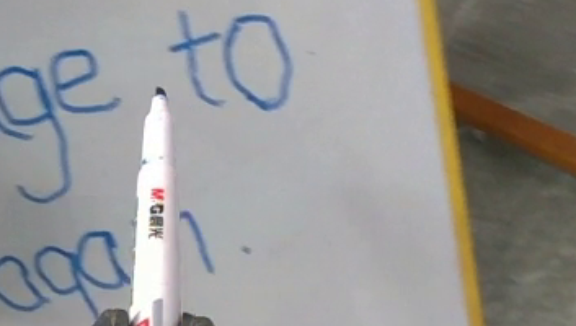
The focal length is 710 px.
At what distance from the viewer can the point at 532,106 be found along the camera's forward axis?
47.2 cm

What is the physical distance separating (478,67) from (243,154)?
0.245 meters

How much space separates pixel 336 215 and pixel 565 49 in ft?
0.834

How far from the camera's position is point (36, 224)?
0.308 meters

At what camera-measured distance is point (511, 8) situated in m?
0.524

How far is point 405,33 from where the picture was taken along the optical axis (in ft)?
0.985

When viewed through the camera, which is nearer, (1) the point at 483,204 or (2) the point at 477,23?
(1) the point at 483,204

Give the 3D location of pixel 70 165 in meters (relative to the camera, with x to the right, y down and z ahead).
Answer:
(-0.095, 0.001, 0.303)

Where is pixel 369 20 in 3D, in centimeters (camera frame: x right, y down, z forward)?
(3.1, -5.6, 29.8)

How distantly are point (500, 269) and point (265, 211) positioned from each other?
16.3cm

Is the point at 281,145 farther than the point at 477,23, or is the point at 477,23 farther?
the point at 477,23

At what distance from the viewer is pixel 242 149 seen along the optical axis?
307 mm

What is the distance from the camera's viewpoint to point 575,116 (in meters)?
0.462

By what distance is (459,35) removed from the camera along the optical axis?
51.8cm

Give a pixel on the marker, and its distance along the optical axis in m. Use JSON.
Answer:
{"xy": [154, 206], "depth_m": 0.154}

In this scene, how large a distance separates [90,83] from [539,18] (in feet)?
1.107

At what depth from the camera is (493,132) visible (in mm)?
457

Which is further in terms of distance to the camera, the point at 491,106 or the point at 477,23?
the point at 477,23
